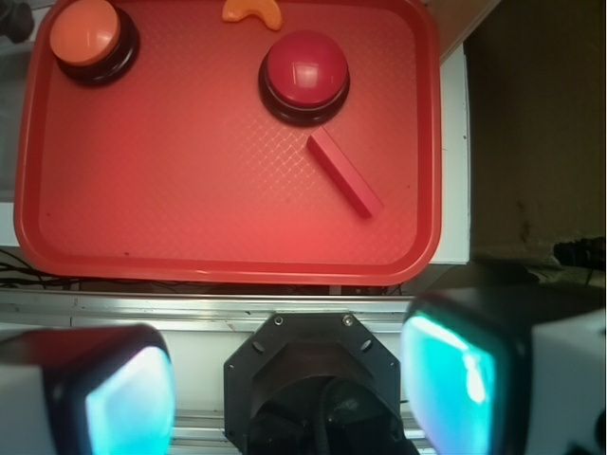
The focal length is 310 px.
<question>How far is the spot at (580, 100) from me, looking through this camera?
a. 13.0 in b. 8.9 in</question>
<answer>b</answer>
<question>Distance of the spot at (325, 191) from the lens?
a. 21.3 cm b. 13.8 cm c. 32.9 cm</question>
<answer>c</answer>
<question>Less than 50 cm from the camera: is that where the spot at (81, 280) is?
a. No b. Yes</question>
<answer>b</answer>
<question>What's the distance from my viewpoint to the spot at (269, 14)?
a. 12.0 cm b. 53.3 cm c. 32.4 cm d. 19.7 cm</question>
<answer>c</answer>
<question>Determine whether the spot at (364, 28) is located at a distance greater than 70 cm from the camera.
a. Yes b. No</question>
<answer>b</answer>
